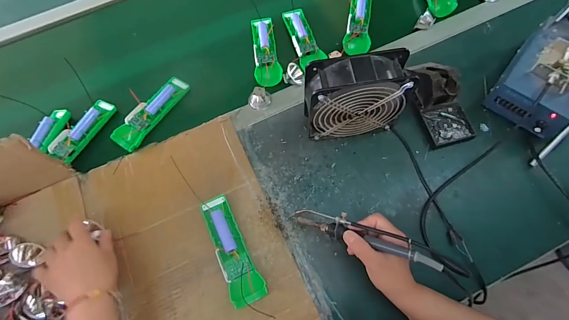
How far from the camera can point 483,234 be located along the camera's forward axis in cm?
43.0

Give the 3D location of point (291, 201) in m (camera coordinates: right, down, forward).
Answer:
(0.011, 0.066, 0.483)

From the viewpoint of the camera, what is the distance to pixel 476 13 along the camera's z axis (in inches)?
23.31

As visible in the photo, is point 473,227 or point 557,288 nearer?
point 473,227

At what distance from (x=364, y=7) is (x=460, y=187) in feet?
1.260

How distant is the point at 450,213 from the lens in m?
0.450

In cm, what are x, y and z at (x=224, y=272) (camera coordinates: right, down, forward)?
(-8.1, 15.2, 41.3)

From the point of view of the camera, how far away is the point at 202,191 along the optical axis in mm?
490

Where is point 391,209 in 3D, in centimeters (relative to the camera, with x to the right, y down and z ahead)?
(16.3, 7.6, 47.0)

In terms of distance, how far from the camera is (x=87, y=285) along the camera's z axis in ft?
1.173

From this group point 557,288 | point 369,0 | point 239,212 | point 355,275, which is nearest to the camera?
point 355,275

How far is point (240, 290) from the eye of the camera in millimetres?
402

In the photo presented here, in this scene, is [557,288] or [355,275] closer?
[355,275]

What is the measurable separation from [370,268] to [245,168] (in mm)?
243

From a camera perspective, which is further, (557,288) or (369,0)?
(557,288)

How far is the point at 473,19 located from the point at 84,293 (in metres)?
0.759

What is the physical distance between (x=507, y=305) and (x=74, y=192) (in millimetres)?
1070

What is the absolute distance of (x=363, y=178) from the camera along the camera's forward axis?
492 mm

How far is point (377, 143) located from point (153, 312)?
41.9 cm

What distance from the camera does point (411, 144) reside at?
51.0 cm

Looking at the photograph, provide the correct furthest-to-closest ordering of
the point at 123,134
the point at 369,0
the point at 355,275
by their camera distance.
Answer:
the point at 369,0 > the point at 123,134 > the point at 355,275

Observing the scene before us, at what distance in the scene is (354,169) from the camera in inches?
19.65

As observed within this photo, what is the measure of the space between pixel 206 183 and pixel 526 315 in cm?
93.1
